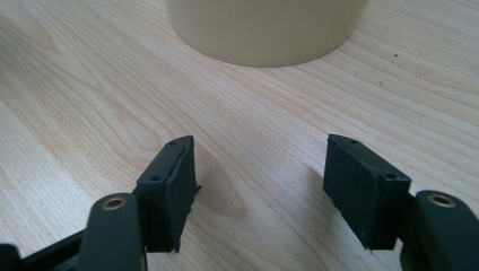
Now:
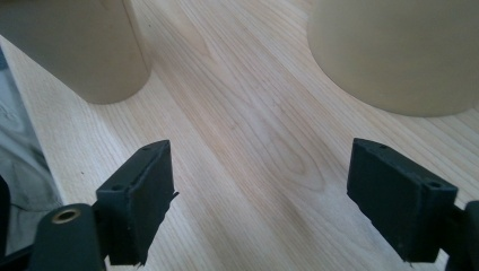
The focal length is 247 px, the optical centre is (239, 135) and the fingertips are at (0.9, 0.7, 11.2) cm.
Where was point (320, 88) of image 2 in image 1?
[180, 58]
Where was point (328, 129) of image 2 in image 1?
[188, 96]
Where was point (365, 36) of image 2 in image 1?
out of view
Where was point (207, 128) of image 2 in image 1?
[43, 123]
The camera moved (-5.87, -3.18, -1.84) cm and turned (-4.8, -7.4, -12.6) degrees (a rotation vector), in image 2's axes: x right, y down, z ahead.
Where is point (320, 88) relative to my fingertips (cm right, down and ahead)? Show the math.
In image 1: (180, 58)
Lens distortion: small
With the camera's turn undone = (180, 58) rotated by (4.8, 7.4, 12.6) degrees = (232, 29)
Disparity in x = 232 - 320 = -88 px
Pixels from centre = 232 - 239 = -7 px
Depth = (focal length * move right - pixels from centre * move ahead) / disparity = (247 * (-5.87) - (-7) * (-1.84)) / (-88) = (-1449.89 - 12.88) / (-88) = -1462.77 / (-88) = 16.6 cm
Right of the camera = (x - centre x) * depth / focal length = (320 - 239) * 16.6 / 247 = 5.4 cm
Down from the camera = (y - centre y) * depth / focal length = (88 - 135) * 16.6 / 247 = -3.2 cm
From the fingertips = (right, down, depth) - fingertips = (5.4, -3.2, 16.6) - (0.9, 0.7, 11.2) = (4.5, -3.9, 5.4) cm
Between the fingers? no
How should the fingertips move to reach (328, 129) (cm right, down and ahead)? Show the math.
In image 1: (188, 96)
Lens distortion: small
With the camera's turn undone = (188, 96) rotated by (4.8, 7.4, 12.6) degrees = (232, 69)
Disparity in x = 232 - 328 = -96 px
Pixels from centre = 232 - 239 = -7 px
Depth = (focal length * move right - pixels from centre * move ahead) / disparity = (247 * (-5.87) - (-7) * (-1.84)) / (-96) = (-1449.89 - 12.88) / (-96) = -1462.77 / (-96) = 15.2 cm
Right of the camera = (x - centre x) * depth / focal length = (328 - 239) * 15.2 / 247 = 5.5 cm
Down from the camera = (y - centre y) * depth / focal length = (129 - 135) * 15.2 / 247 = -0.4 cm
From the fingertips = (right, down, depth) - fingertips = (5.5, -0.4, 15.2) - (0.9, 0.7, 11.2) = (4.6, -1.1, 4.0) cm
Between the fingers? no
